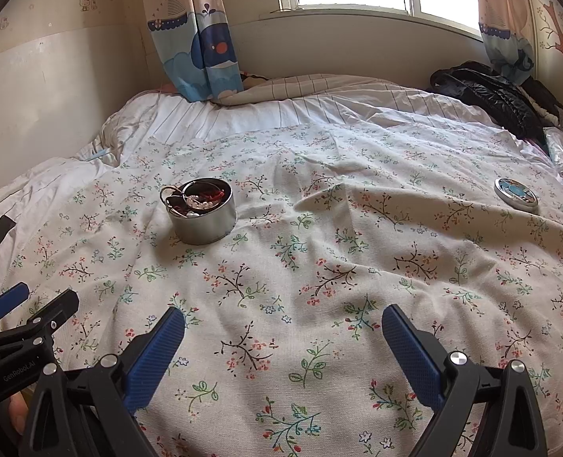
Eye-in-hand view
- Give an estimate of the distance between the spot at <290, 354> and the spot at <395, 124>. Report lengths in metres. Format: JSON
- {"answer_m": 0.653}
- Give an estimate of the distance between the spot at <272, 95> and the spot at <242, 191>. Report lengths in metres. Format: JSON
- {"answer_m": 0.680}
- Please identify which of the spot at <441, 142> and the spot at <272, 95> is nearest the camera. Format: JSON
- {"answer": "spot at <441, 142>"}
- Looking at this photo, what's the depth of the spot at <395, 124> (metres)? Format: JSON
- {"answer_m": 0.589}
